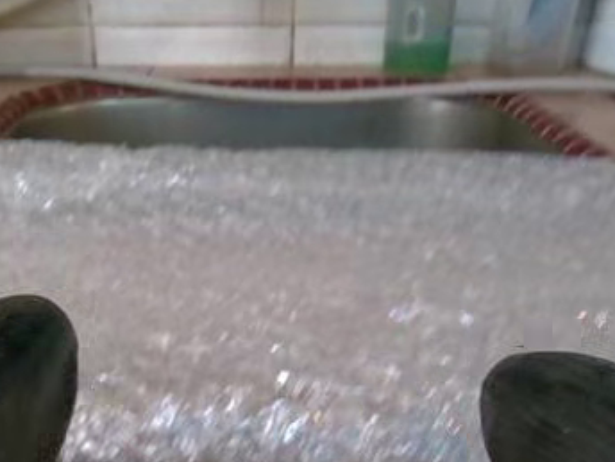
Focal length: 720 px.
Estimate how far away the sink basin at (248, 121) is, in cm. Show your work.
True size: about 39.8 cm
Endpoints: (20, 118), (526, 126)
Size in the image = sqrt((526 - 20)^2 + (126 - 118)^2) = 506 px
Depth = focal length * true size / size in the image = 720 * 39.8 / 506 = 56.6 cm
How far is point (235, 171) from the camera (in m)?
0.295
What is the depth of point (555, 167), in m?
0.302
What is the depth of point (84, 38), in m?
0.692
